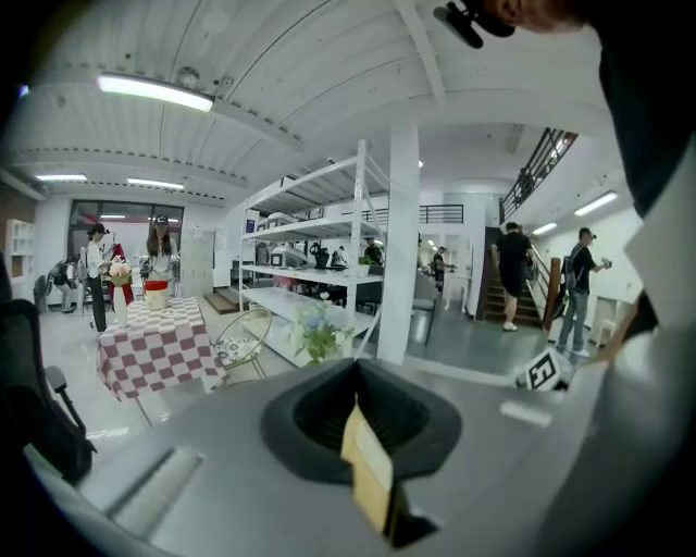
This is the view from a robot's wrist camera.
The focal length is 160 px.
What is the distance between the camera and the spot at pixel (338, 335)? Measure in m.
0.410
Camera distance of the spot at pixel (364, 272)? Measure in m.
1.357
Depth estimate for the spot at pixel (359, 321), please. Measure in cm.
147.7
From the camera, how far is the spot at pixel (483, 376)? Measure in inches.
42.6
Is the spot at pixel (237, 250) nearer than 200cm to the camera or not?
no
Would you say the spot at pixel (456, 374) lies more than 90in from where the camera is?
no
